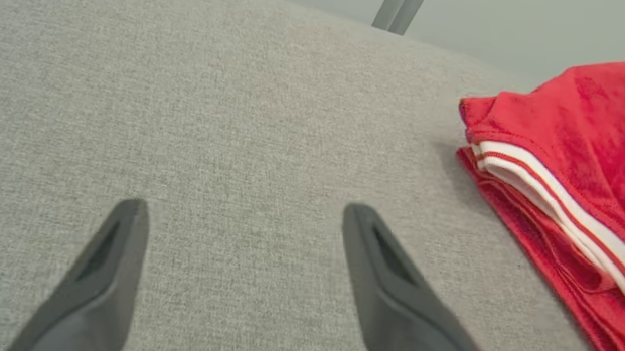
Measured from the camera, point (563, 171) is 27.4 cm away.
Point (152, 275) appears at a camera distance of 17.3 cm.
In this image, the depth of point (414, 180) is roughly 27.5 cm.
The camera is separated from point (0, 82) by 20.9 cm.
